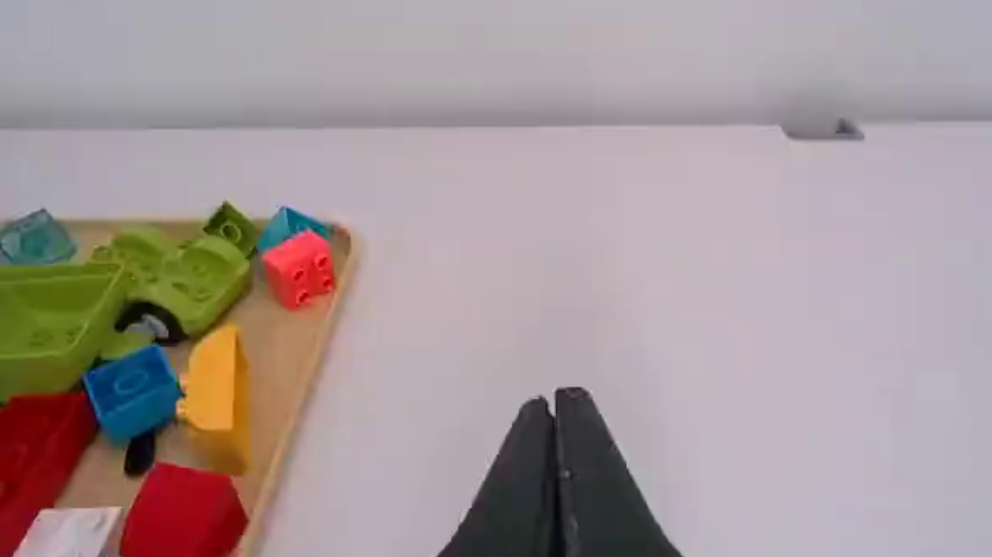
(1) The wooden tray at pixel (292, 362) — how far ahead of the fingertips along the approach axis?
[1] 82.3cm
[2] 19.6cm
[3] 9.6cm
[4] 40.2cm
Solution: [2]
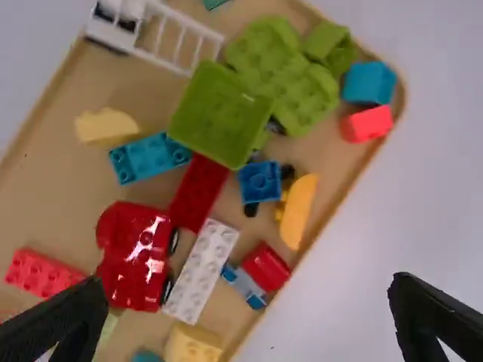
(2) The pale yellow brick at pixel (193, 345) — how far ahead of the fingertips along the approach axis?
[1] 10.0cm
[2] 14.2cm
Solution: [1]
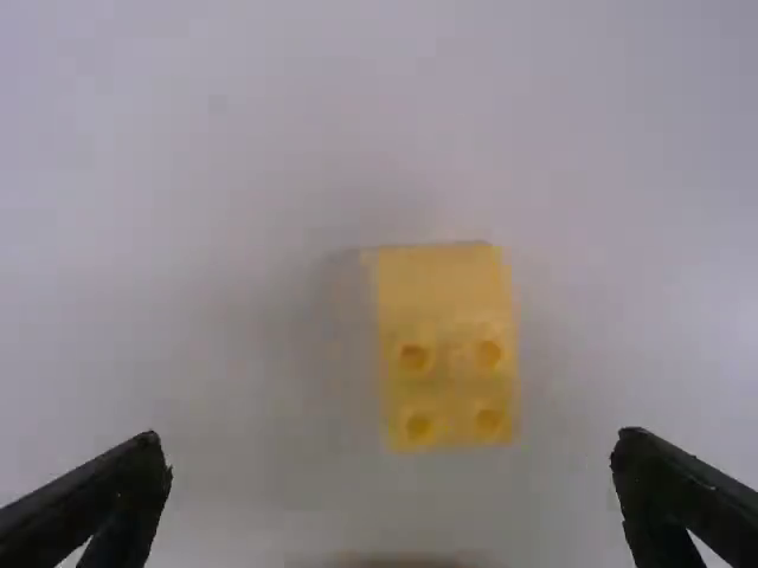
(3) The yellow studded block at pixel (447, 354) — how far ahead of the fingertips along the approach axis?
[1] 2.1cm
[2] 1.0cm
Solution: [1]
